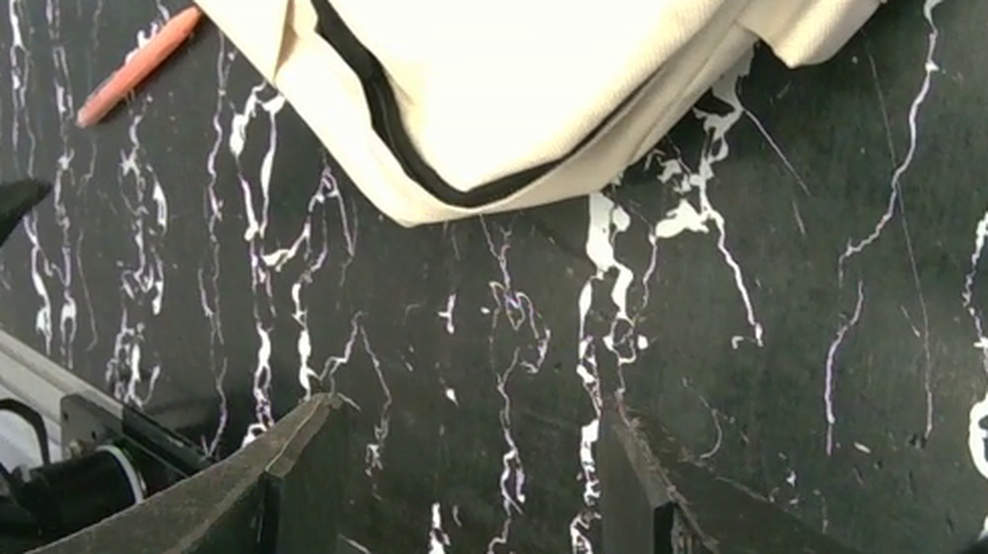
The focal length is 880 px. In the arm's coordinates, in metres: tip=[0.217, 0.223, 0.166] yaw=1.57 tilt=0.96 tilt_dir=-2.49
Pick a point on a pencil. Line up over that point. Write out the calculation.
Pencil: pixel (154, 51)
Going straight down, the gripper lands at: (816, 306)
Gap right in the image ≈ -0.353 m
Gap up in the image ≈ 0.103 m
Image right, in the arm's axes = (cos(yaw), sin(yaw)) = (cos(1.57), sin(1.57)) = (0.001, 1.000)
Image up, in the arm's axes = (-sin(yaw), cos(yaw)) = (-1.000, 0.001)
Move = gap right * image right + gap up * image up = -0.353 * (0.001, 1.000) + 0.103 * (-1.000, 0.001) = (-0.103, -0.353) m
New position = tip + move = (0.217, 0.223) + (-0.103, -0.353) = (0.114, -0.130) m
Length of the move = sqrt((-0.103)^2 + (-0.353)^2) = 0.368 m
Lined up to begin with (within 0.02 m)? 0.368 >= 0.02, so no
